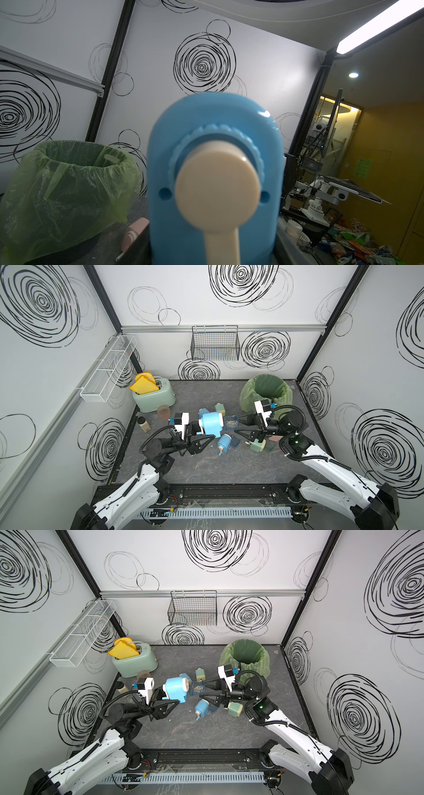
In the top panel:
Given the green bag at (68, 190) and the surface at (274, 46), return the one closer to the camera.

green bag at (68, 190)

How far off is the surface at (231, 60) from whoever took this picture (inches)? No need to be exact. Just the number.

30

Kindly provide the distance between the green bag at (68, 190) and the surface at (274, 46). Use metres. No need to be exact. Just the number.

0.93

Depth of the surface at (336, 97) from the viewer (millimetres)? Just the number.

580

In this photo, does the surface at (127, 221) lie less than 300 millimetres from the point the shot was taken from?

no

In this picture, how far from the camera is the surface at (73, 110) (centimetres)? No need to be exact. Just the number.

66

